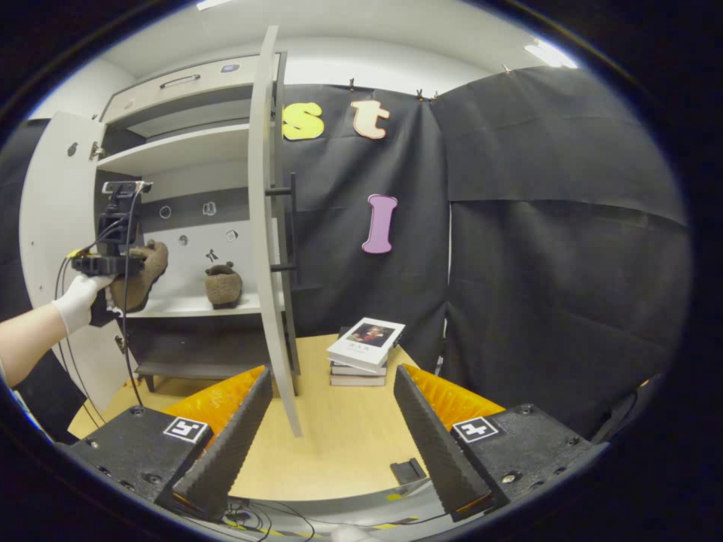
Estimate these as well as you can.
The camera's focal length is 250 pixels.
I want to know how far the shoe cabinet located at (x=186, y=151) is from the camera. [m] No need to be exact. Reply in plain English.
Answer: The z-distance from the camera to the shoe cabinet located at (x=186, y=151) is 0.41 m.
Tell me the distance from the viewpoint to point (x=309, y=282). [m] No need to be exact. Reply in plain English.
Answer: The camera's distance to point (x=309, y=282) comes out to 1.03 m.
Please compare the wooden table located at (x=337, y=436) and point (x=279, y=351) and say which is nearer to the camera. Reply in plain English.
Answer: Of the wooden table located at (x=337, y=436) and point (x=279, y=351), the one in front from the camera's view is point (x=279, y=351).
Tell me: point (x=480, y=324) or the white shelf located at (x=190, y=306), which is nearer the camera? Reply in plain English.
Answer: In this photo, of point (x=480, y=324) and the white shelf located at (x=190, y=306), the one closer to the camera is the white shelf located at (x=190, y=306).
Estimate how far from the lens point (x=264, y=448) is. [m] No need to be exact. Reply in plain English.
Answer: The depth of point (x=264, y=448) is 0.38 m.
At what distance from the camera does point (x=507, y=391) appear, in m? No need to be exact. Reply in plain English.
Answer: Point (x=507, y=391) sits 0.78 m from the camera.
